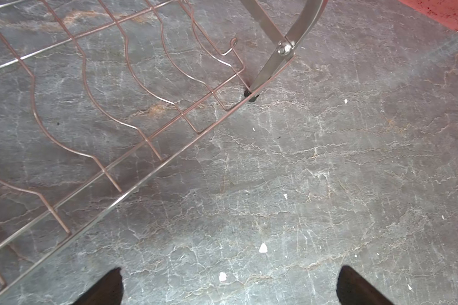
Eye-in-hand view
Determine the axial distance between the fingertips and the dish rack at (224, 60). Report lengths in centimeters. 22.3 centimeters in the pointing direction.
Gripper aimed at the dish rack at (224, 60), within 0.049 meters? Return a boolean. False
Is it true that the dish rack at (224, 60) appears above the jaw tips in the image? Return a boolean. True.
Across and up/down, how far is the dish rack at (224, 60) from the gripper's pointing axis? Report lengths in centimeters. You'd move 0.3 centimeters to the left and 6.7 centimeters up.
